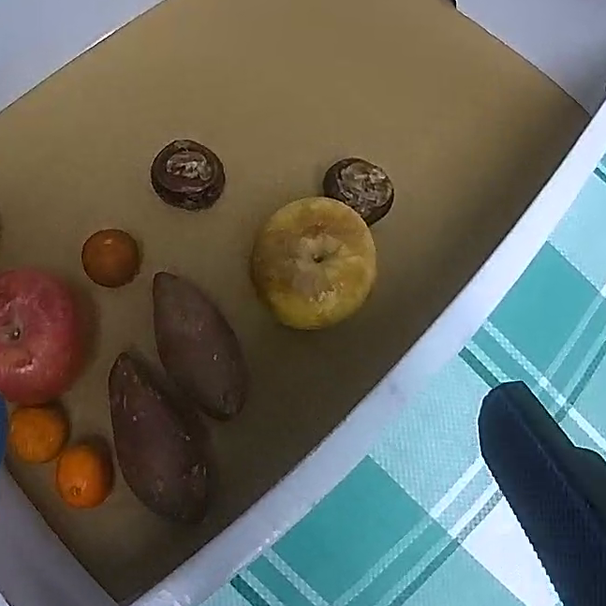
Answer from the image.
Suppose a robot drags the apple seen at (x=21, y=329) a little to the right. Relative to the image, is that away from the centre or toward the centre? Toward the centre
In a frame centered on the apple with image x pointing right, is the x coordinate of the yellow fruit seen at (x=312, y=252) negative or positive? Positive
